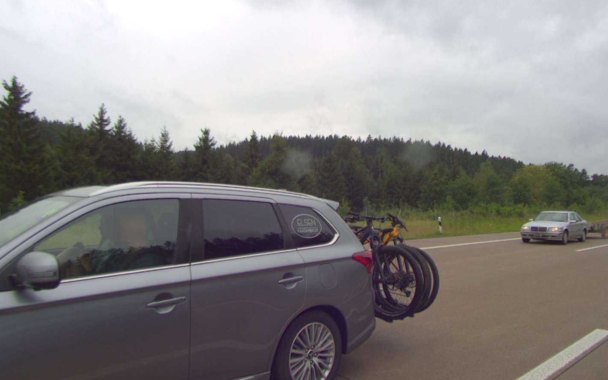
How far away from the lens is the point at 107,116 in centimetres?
4979

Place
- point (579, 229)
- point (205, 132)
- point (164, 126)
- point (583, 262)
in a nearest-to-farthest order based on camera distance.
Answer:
point (583, 262), point (579, 229), point (164, 126), point (205, 132)

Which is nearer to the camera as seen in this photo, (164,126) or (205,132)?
(164,126)

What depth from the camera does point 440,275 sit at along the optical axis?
9347 millimetres

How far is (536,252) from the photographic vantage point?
1438cm

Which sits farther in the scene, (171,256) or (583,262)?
(583,262)

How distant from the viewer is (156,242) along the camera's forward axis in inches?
157

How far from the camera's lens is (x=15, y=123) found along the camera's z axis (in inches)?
1434

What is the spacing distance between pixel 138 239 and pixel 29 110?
40.6 metres

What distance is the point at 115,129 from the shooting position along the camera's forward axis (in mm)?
53233

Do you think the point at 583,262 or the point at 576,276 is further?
the point at 583,262

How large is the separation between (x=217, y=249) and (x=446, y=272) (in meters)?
7.64

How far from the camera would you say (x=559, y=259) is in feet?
41.0

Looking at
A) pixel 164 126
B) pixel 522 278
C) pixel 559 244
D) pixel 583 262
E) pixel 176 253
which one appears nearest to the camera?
pixel 176 253

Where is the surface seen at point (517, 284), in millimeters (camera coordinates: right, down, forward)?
(4154, 1777, 8419)

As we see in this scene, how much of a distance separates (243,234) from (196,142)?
5848 centimetres

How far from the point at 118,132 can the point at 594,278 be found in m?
53.0

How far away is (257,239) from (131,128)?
53.2 meters

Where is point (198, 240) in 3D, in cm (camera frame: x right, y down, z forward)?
(-81, 37, 320)

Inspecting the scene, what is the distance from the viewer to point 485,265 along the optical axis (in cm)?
1119

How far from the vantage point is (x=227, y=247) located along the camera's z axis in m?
3.25

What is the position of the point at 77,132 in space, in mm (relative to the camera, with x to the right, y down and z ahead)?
(-24100, -5818, 44570)

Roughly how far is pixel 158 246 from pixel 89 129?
164 feet
